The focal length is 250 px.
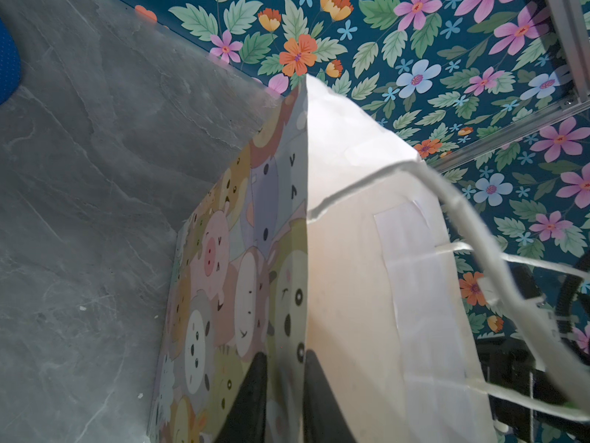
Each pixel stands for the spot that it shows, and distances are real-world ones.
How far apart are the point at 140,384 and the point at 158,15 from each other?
0.501 metres

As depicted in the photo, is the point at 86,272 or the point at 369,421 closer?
the point at 369,421

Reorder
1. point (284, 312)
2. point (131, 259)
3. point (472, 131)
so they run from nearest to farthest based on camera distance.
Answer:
point (284, 312)
point (131, 259)
point (472, 131)

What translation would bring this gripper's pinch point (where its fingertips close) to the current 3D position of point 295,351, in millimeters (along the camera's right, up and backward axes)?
(3, 11, 12)

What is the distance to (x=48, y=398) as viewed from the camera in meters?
0.214

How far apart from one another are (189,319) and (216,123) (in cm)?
31.7

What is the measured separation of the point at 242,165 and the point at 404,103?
58.1cm

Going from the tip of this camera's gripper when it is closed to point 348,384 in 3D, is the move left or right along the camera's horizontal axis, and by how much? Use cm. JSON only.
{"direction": "right", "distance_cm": 4.5}

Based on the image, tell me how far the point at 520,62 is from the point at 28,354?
0.880m

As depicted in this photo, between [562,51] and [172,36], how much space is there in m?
0.740

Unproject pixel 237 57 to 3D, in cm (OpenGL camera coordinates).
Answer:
(-11.2, 29.7, -47.7)

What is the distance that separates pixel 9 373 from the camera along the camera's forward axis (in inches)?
8.08

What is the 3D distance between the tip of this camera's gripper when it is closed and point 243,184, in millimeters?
99

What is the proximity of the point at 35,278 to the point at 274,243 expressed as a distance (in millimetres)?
275

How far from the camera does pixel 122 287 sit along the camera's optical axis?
0.889 ft

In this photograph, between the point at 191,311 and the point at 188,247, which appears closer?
the point at 191,311

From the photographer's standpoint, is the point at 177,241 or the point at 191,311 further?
the point at 177,241

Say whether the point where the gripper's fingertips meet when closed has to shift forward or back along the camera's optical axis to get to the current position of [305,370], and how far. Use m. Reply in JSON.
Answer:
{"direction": "back", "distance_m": 0.019}

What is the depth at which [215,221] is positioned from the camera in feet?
0.631

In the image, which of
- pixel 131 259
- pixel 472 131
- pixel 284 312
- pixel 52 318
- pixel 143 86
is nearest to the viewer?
pixel 284 312

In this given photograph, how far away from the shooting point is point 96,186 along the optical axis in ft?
0.930

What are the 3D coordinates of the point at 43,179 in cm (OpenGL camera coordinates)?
(-26.9, 4.2, -25.6)

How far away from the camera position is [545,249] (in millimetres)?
613

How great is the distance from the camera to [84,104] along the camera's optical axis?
0.987 ft

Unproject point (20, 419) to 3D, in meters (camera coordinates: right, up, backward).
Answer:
(-0.235, -0.159, -0.202)

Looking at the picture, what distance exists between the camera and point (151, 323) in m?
0.277

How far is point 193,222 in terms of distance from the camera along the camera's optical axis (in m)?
0.255
